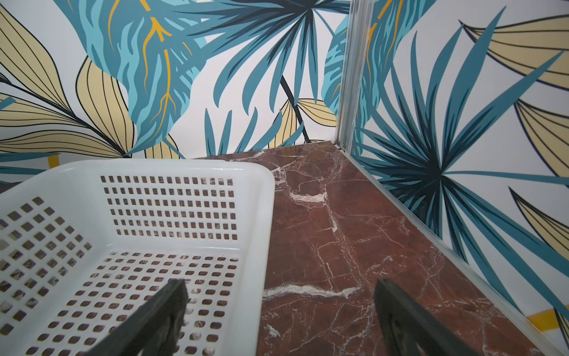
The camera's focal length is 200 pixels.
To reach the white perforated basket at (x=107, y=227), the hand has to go left.
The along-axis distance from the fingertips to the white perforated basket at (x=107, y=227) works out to 131 mm.
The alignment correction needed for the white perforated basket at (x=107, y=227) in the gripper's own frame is 216 mm left and 79 mm down.
